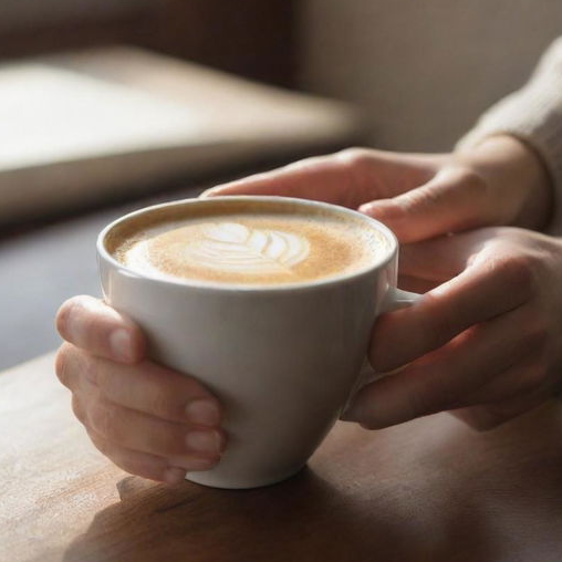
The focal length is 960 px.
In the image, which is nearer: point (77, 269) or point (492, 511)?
point (492, 511)

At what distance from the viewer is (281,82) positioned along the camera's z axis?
2299 mm

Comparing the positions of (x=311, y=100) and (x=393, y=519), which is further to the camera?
(x=311, y=100)

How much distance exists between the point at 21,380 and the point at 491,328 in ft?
0.96

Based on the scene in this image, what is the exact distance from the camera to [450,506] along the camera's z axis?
48 centimetres

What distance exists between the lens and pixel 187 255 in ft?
1.60

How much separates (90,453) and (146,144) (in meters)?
0.68

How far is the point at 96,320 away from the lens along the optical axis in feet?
1.50

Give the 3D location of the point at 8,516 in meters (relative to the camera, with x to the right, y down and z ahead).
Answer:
(-0.13, 0.12, 0.47)

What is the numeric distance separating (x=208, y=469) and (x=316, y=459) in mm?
75

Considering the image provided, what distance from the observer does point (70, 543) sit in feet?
1.47

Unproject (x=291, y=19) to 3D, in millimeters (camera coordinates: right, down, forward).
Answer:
(25, -620, 2270)

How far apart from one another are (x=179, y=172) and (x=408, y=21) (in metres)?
1.03

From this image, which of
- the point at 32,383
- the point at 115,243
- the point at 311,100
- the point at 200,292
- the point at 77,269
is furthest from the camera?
the point at 311,100

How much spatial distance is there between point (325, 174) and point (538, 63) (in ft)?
4.06

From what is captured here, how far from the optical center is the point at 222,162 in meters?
1.19

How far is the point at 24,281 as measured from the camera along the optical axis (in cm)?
88

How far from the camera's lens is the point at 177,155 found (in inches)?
45.3

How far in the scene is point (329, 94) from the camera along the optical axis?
7.39ft

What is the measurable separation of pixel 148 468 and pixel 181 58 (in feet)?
6.12

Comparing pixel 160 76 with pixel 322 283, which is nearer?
pixel 322 283

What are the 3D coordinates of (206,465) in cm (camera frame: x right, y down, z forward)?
(-4, 9, 46)

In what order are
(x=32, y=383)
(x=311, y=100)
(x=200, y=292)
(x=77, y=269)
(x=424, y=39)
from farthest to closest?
(x=424, y=39) → (x=311, y=100) → (x=77, y=269) → (x=32, y=383) → (x=200, y=292)
